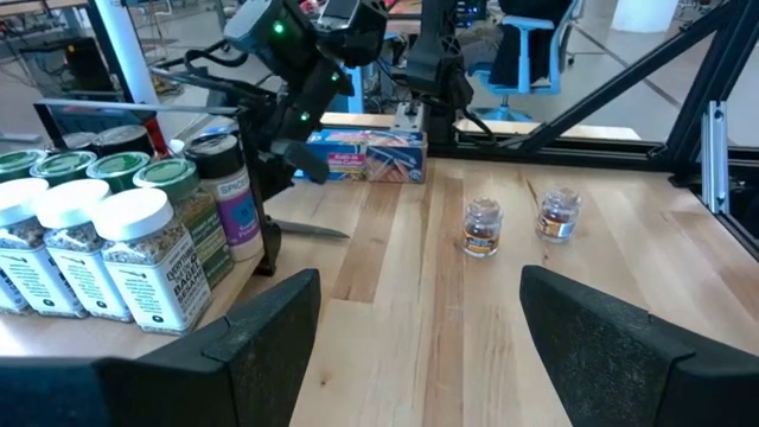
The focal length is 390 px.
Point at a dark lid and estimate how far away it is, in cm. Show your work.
Pixel: (211, 150)
Opposite edges: (192, 160), (242, 150)
Apparent size = sqrt((242 - 192)**2 + (160 - 150)**2) = 51 px
True size ~ 3.9 cm
Depth = focal length * true size / apparent size = 390 * 3.9 / 51 = 29.8 cm
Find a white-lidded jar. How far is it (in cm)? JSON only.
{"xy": [64, 205], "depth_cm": 24.9}
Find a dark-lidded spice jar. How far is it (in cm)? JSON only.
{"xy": [114, 167], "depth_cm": 29.3}
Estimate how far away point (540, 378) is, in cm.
30.6
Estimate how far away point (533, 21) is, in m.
1.71
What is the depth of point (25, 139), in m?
2.68
